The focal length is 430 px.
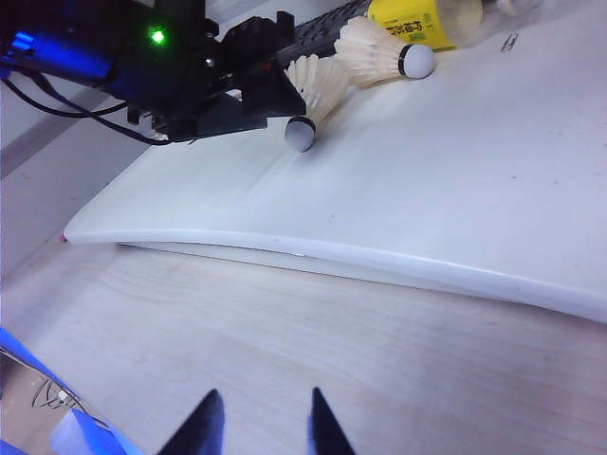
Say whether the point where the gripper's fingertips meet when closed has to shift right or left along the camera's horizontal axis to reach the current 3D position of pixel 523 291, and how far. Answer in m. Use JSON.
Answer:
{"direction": "right", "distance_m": 0.099}

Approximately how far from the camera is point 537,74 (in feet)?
0.950

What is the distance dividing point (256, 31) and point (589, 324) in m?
0.242

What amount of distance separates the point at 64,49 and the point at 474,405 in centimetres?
27.3

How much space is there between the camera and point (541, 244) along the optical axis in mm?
190

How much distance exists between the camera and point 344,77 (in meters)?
0.394

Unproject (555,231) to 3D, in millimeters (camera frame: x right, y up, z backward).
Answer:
(109, -2, -191)

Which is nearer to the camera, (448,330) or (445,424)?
(445,424)

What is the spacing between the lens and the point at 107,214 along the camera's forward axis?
1.744ft

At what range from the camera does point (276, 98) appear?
290 mm

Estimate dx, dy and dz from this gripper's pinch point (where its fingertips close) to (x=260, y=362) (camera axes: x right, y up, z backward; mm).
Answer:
(-25, -59, -209)

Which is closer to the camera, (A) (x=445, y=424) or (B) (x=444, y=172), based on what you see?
(A) (x=445, y=424)

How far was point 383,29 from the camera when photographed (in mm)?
393

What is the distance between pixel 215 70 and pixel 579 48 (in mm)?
241

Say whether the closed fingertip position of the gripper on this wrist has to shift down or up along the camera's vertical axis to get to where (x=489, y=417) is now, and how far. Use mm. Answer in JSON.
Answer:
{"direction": "down", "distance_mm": 53}

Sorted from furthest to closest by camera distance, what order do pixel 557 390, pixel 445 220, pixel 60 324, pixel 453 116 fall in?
pixel 60 324 > pixel 453 116 > pixel 445 220 > pixel 557 390

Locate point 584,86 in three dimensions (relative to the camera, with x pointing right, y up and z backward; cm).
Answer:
(16.2, 8.2, -25.4)

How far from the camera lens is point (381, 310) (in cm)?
28.4

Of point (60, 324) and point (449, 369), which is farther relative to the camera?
point (60, 324)

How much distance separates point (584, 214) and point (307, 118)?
0.234 m

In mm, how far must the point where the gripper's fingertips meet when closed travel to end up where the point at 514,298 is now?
136

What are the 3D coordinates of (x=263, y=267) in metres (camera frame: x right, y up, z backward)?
(-0.041, -0.037, -0.387)

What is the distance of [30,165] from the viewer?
76.8cm

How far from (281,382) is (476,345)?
125 mm

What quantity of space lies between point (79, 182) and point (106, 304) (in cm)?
43.8

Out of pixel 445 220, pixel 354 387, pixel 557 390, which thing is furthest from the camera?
pixel 354 387

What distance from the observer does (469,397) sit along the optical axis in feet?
0.710
